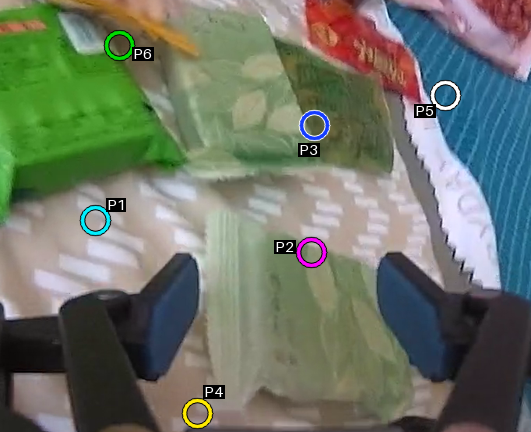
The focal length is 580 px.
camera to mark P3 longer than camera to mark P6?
yes
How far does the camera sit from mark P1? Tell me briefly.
About 17.1 cm.
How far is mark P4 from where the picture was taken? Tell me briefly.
Depth: 16.3 cm.
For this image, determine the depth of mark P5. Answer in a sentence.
It's about 40.1 cm away.
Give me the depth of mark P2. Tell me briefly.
About 20.2 cm from the camera.
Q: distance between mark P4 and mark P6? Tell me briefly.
Around 13.4 cm.
